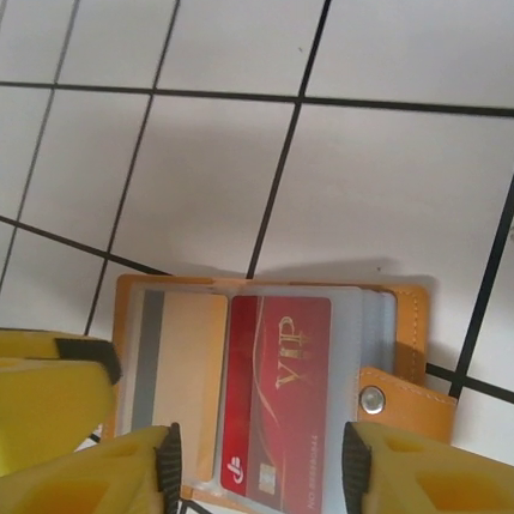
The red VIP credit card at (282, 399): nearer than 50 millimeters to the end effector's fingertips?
Nope.
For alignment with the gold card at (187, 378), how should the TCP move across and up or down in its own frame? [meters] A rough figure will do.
0.03 meters left and 0.07 meters down.
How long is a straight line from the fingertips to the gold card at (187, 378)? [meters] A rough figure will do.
Roughly 0.13 meters.
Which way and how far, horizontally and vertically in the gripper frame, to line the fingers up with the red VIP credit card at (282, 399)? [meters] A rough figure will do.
0.01 meters right and 0.06 meters down.
